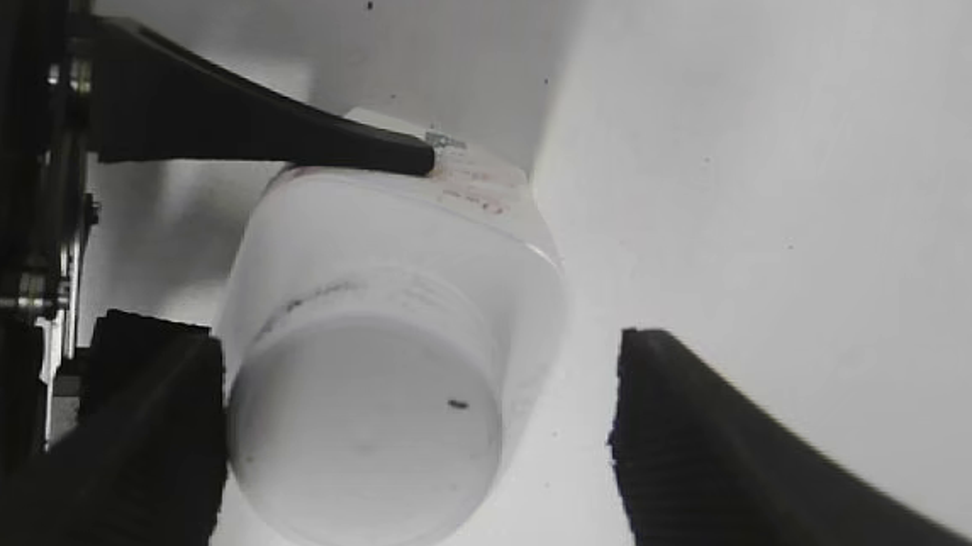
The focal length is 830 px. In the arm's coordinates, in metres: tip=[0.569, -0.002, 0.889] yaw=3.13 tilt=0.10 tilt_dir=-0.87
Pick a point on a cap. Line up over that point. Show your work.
Cap: at (365, 434)
Going straight down, the gripper lands at: (424, 394)
Gap right in the picture: about -0.008 m
Gap up in the picture: about -0.005 m
Picture right, in the arm's axes = (cos(yaw), sin(yaw)) = (cos(3.13), sin(3.13)) = (-1.000, 0.012)
Picture up, in the arm's axes = (-sin(yaw), cos(yaw)) = (-0.012, -1.000)
Move = gap right * picture right + gap up * picture up = -0.008 * (-1.000, 0.012) + (-0.005) * (-0.012, -1.000) = (0.008, 0.005) m
Target = tip + move = (0.569, -0.002) + (0.008, 0.005) = (0.577, 0.003) m
Length of the move = sqrt(0.008^2 + 0.005^2) = 0.009 m
Lined up already (within 0.02 m)? 0.009 < 0.02, so yes
